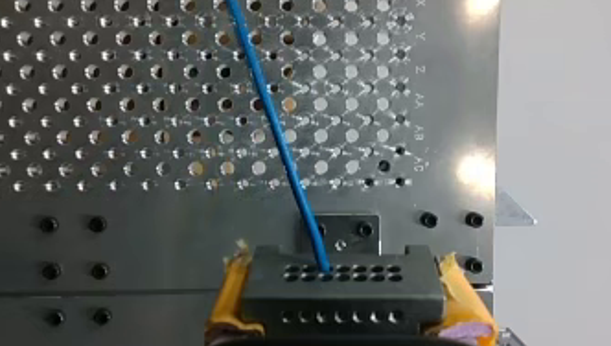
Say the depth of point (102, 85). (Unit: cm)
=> Approximately 35.4 cm
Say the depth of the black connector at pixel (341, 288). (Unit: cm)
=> Approximately 11.0 cm
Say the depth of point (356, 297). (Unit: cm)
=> Approximately 10.7 cm
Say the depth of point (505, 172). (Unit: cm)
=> Approximately 37.1 cm
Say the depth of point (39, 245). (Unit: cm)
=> Approximately 36.1 cm
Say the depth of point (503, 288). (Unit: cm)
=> Approximately 38.2 cm
